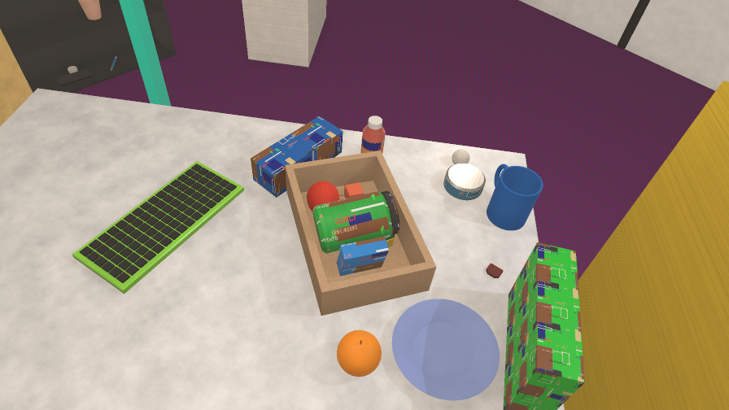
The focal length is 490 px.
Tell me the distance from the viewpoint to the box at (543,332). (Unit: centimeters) 67.7
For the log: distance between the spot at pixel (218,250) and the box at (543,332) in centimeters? 57.7
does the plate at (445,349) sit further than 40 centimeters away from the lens Yep.
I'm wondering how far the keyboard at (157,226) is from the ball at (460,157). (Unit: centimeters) 64.0
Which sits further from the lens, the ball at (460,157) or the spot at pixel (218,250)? ball at (460,157)
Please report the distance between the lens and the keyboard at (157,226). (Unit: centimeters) 91.9
